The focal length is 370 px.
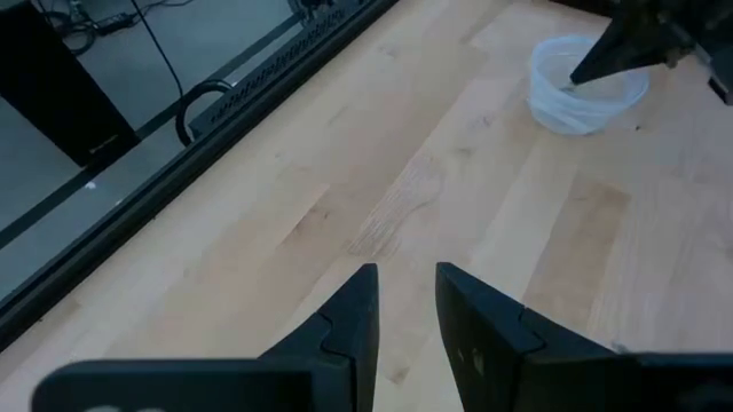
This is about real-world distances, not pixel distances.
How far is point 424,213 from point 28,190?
1.749 meters

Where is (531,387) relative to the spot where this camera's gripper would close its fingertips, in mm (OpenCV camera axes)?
(14, 8, -54)

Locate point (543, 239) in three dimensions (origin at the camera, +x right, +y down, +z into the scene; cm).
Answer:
(14.7, 2.5, 31.2)

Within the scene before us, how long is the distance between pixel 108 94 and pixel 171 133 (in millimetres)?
480

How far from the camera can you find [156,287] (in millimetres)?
294

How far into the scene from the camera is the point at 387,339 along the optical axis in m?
0.270

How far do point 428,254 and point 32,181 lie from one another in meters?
1.786

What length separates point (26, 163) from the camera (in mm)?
1491

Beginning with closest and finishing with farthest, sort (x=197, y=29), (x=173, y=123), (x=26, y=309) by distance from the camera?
(x=26, y=309) → (x=173, y=123) → (x=197, y=29)

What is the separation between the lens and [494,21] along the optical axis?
48.8 cm

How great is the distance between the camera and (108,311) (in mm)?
284

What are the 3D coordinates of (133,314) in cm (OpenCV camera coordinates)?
(-18.2, 8.0, 28.3)

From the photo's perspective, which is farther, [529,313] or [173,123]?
[173,123]

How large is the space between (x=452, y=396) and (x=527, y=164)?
223 mm

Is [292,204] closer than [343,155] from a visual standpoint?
Yes

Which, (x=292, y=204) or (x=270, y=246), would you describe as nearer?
(x=270, y=246)

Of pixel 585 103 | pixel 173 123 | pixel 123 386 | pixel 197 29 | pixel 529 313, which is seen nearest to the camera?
pixel 123 386

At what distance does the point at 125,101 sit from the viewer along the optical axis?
1.698m

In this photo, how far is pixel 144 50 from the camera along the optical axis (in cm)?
191.0

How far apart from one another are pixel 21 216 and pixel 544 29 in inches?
69.49

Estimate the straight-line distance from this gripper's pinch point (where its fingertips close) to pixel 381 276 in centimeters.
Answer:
19.0

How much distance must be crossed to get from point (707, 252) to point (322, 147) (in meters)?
0.348

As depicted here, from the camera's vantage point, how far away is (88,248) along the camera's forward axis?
291 mm

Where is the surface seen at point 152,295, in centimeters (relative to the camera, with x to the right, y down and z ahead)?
(-17.1, 6.8, 29.1)

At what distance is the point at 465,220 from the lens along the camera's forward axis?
32.4 cm

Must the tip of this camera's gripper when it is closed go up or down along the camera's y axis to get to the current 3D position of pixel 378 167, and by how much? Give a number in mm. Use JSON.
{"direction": "up", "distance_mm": 60}

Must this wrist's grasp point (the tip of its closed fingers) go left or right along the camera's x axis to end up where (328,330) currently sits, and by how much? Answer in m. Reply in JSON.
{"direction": "left", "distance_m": 0.018}
